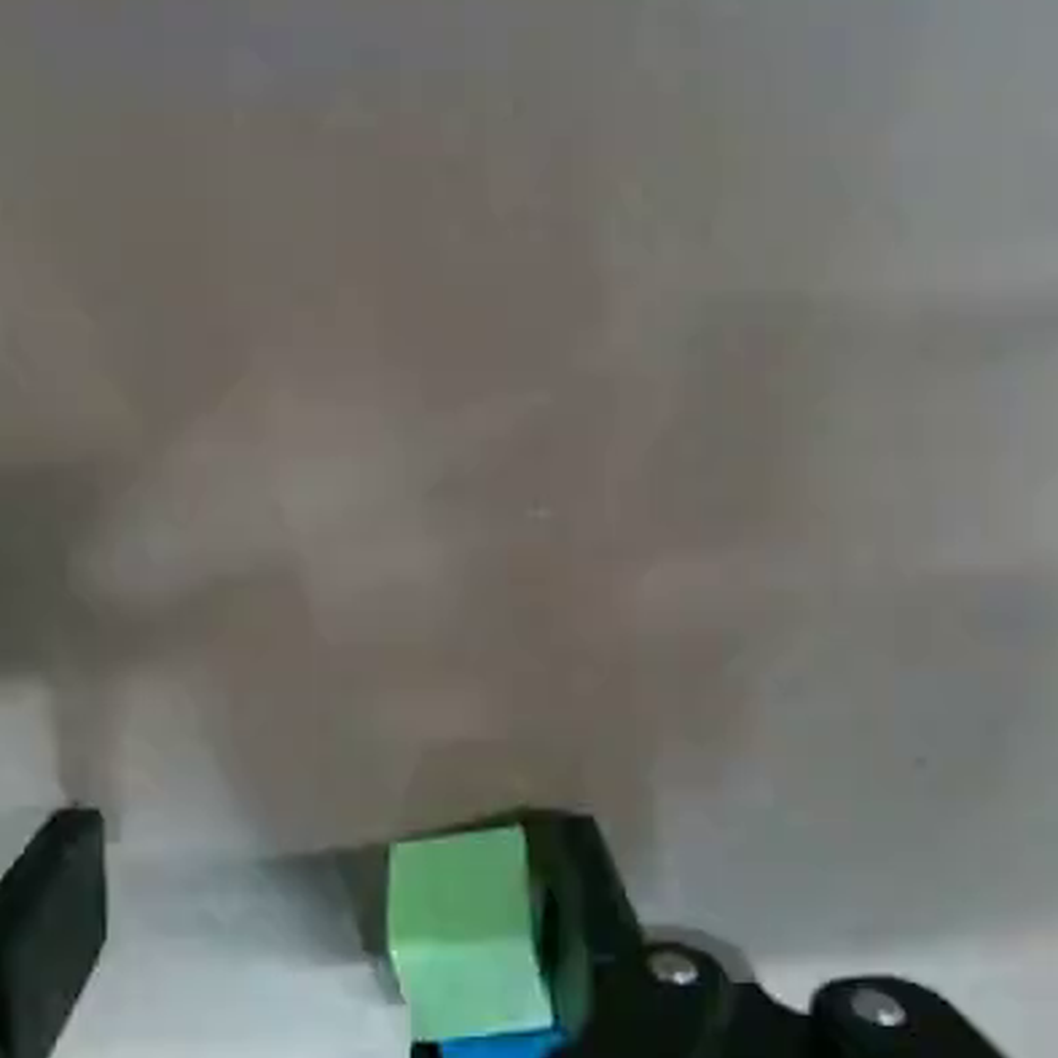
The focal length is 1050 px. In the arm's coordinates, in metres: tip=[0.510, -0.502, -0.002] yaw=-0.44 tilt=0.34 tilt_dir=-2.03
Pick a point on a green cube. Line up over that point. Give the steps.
Green cube: at (465, 933)
Spot straight below the gripper: (328, 852)
Offset right in the picture ≈ 0.019 m
Offset up in the picture ≈ 0.008 m, after correcting for the viewing angle (in raw pixels, the point is below the landing spot)
Picture right, in the arm's axes = (cos(yaw), sin(yaw)) = (cos(-0.44), sin(-0.44)) = (0.905, -0.426)
Picture up, in the arm's axes = (-sin(yaw), cos(yaw)) = (0.426, 0.905)
Move = offset right · picture right + offset up · picture up = 0.019 · (0.905, -0.426) + 0.008 · (0.426, 0.905) = (0.021, -0.001) m
Target = tip + move = (0.510, -0.502) + (0.021, -0.001) = (0.531, -0.503) m
Distance to move = √(0.021² + (-0.001)²) = 0.021 m
Lined up to begin with (within 0.02 m)? 0.021 ≥ 0.02, so no
